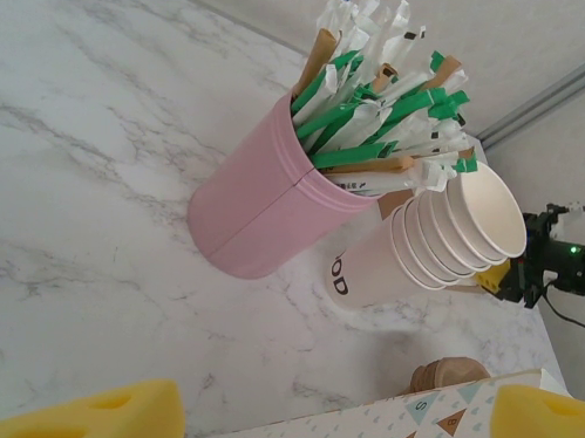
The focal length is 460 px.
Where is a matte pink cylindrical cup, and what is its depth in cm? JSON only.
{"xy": [266, 204], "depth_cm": 33.3}
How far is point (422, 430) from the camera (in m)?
0.170
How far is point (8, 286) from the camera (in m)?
0.296
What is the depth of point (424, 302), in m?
0.591
